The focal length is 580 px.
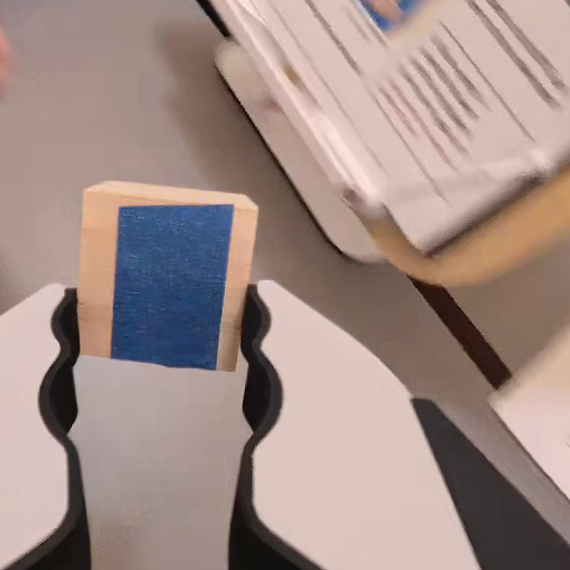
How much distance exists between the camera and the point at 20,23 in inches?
18.06

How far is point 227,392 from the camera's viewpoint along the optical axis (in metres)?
0.387

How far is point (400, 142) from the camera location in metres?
0.352

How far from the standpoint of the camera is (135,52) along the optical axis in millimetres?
484

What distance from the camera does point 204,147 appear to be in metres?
0.466

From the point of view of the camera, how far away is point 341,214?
1.566 ft

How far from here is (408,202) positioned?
352 mm

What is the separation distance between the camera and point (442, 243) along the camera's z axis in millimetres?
346

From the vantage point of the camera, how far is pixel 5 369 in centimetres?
9.0
